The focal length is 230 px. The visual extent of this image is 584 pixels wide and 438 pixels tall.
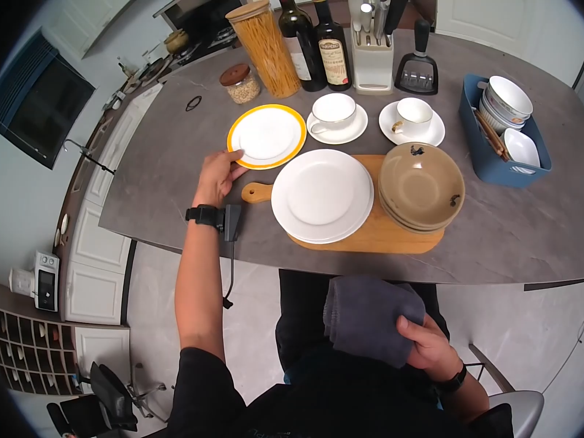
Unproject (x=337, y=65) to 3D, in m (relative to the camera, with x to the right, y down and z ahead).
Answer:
(0.098, -0.353, 0.423)

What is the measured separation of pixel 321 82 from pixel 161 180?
53.4 centimetres

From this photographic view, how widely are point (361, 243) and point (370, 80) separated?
1.308 feet

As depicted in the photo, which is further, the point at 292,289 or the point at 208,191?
the point at 292,289

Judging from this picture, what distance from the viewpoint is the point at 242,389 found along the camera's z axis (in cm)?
117.6

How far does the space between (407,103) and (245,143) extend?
363 millimetres

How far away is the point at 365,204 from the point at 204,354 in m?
0.356

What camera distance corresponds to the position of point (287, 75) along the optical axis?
49.8 centimetres

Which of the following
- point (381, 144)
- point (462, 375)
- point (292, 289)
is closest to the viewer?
point (462, 375)

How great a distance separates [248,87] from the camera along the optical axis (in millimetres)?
539

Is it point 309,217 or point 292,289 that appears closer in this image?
point 309,217

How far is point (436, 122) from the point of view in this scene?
0.376 meters

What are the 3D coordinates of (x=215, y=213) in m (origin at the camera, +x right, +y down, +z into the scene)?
(-0.137, -0.010, 0.389)

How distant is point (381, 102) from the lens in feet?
1.520

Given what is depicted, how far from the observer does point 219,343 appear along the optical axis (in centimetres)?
33.2

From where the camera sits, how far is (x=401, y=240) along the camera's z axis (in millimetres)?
336

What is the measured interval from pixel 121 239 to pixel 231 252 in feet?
6.131

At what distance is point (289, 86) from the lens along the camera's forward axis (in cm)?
52.5

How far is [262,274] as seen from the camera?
1.268m

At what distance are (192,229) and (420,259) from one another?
0.389m

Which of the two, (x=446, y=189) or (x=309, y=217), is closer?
(x=446, y=189)

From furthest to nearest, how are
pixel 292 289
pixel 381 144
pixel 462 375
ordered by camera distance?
pixel 292 289, pixel 381 144, pixel 462 375

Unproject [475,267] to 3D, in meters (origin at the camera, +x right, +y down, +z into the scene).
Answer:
(0.314, 0.083, 0.286)
